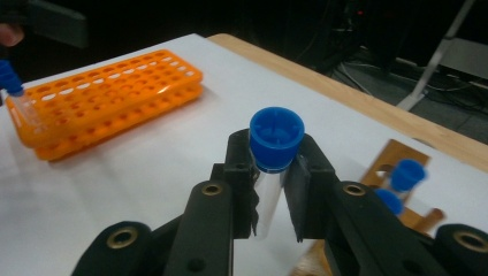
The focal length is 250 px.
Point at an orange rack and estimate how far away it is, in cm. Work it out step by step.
Position in the image: (96, 102)
Opposite edges: (18, 134), (188, 64)
Size in pixels = √((188 − 18)² + (134 − 64)²) = 184 px
Actual size ≈ 23.8 cm
Distance = focal length × actual size ÷ size in pixels = 250 × 23.8 ÷ 184 = 32.3 cm
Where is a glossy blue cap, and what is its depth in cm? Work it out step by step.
Position in the image: (409, 174)
Opposite edges: (393, 188), (418, 163)
Size in pixels = √((418 − 393)² + (188 − 163)²) = 35 px
Actual size ≈ 2.2 cm
Distance = focal length × actual size ÷ size in pixels = 250 × 2.2 ÷ 35 = 15.7 cm
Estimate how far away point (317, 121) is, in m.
0.39
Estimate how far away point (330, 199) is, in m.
0.07
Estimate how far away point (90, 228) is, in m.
0.25
